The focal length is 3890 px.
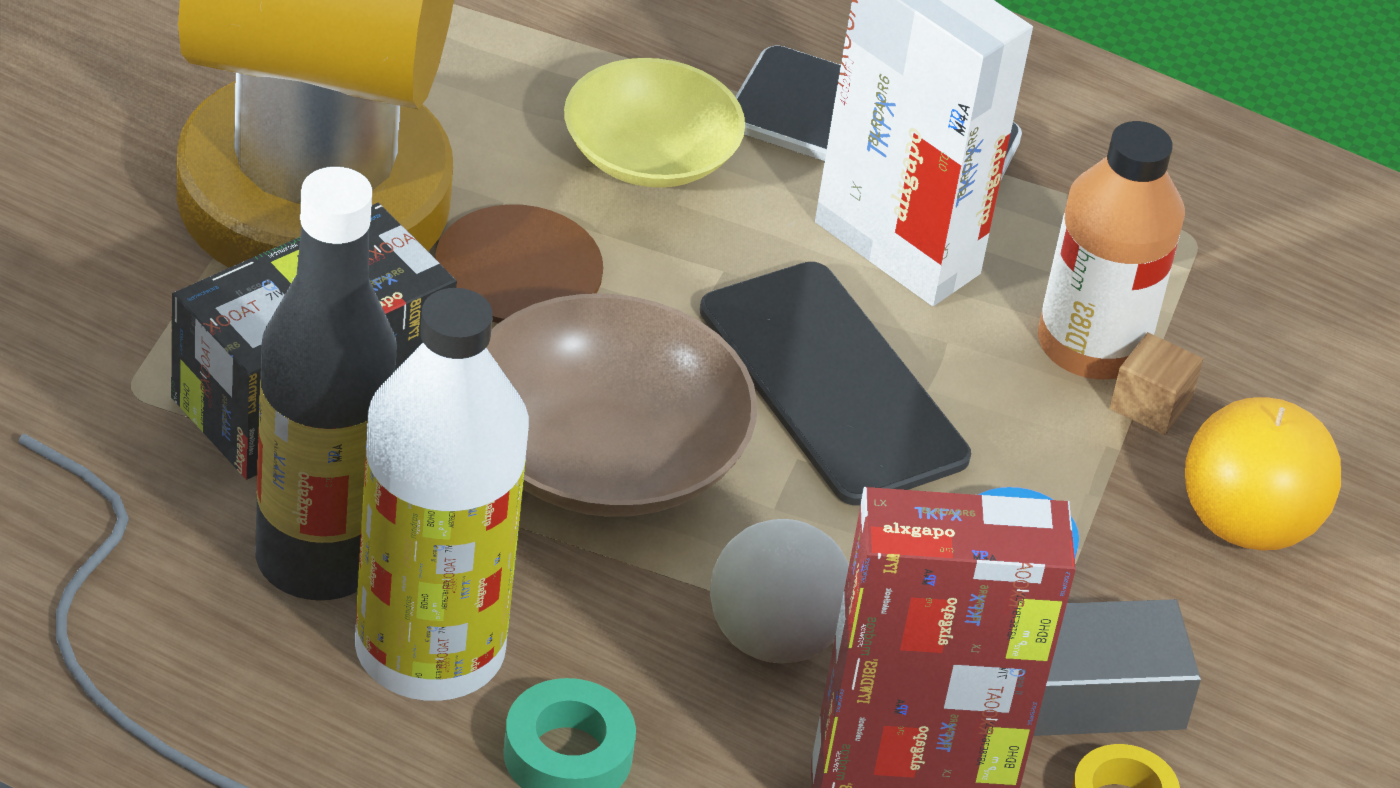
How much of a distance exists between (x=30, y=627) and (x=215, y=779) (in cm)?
12.5

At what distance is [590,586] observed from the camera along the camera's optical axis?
6.010 ft

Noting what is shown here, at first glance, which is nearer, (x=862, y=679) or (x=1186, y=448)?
(x=862, y=679)

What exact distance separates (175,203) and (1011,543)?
56.2cm

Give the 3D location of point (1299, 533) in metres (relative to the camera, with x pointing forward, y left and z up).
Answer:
(1.862, -0.287, -0.067)

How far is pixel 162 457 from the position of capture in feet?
6.109

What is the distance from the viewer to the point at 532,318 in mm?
1906

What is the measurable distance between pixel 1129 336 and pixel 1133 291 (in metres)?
0.032

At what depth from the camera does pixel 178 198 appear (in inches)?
77.71

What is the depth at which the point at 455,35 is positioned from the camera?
2101 millimetres

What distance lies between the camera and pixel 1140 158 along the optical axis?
1881mm

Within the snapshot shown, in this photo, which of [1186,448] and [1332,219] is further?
[1332,219]

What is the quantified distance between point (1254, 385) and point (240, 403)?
518 mm

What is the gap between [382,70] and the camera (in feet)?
6.094

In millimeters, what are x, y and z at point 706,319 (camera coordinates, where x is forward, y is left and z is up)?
(1961, -3, 38)

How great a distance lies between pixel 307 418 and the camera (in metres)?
1.724

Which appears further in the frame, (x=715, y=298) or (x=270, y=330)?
(x=715, y=298)
